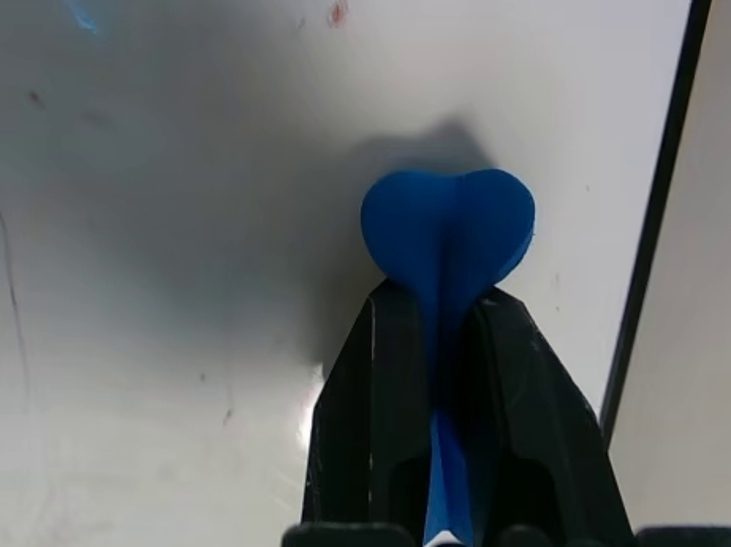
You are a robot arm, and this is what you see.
<question>quick check: point (361, 244) or point (413, 364) closer to cam?</question>
<answer>point (413, 364)</answer>
<question>If you measured from the camera, would point (7, 32) or point (521, 543) be closer?</question>
<answer>point (521, 543)</answer>
<question>What depth does the camera see the eraser at pixel (448, 230) at in centimeters? No need to be exact.</question>
<answer>12 centimetres</answer>
<question>How much distance separates the camera from point (130, 78) in centimeters? No need to be exact.</question>
<answer>11 centimetres</answer>
<question>Point (524, 309): less than 7 centimetres from camera? (yes/no)</question>
<answer>no</answer>
